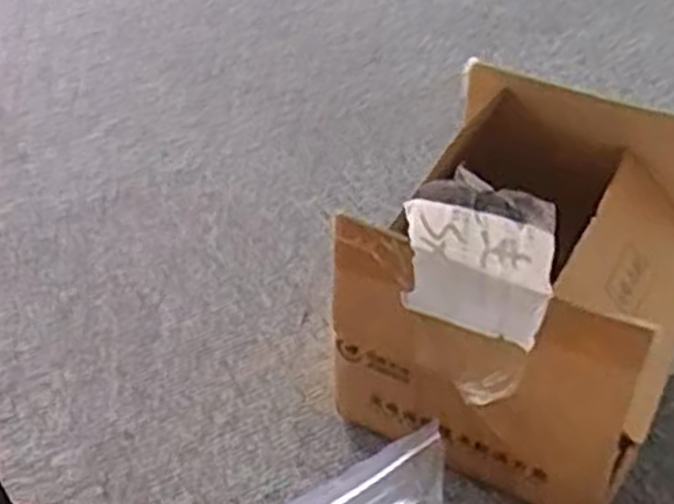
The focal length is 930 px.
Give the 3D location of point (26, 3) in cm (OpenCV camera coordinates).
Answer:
(-35.5, -28.4, 104.8)

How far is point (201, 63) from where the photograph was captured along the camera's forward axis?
94.3cm

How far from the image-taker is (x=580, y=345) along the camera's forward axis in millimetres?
456

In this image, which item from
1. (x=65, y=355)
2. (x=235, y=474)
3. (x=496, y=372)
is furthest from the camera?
(x=65, y=355)

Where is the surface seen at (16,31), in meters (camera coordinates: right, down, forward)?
(-0.349, -0.240, 0.999)

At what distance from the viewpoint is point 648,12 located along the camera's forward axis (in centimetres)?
101.7

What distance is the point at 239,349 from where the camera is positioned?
2.175ft

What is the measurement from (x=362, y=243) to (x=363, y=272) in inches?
0.77

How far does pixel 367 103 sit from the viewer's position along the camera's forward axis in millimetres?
905

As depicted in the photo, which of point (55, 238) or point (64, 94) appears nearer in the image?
point (55, 238)

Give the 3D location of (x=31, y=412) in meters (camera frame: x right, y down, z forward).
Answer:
(-0.206, 0.108, 0.623)

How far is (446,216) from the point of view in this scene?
462mm

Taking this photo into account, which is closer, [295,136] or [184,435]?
[184,435]

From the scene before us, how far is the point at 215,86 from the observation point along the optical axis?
915 mm

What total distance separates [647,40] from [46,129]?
61.3 cm

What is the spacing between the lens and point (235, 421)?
24.26 inches

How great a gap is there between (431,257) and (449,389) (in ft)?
0.313

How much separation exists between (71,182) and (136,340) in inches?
7.80

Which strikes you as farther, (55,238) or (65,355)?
(55,238)

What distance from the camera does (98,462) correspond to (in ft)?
1.939

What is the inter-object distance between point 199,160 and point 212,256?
124 mm

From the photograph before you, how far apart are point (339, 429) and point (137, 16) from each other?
601 millimetres

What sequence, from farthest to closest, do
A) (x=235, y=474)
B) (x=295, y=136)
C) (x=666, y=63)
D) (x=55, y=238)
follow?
(x=666, y=63), (x=295, y=136), (x=55, y=238), (x=235, y=474)
